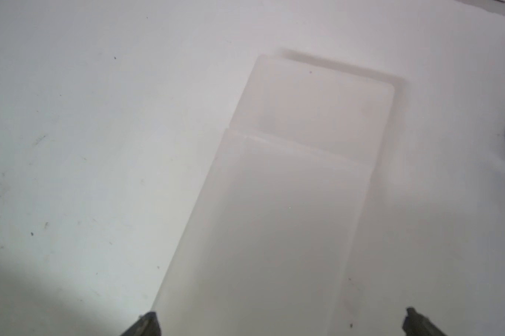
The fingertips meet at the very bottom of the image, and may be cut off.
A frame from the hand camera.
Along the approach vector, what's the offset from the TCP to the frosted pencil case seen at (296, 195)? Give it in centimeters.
5.2 cm.
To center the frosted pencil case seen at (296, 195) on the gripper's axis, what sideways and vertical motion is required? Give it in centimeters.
Right: 1.0 cm, up: 2.5 cm.
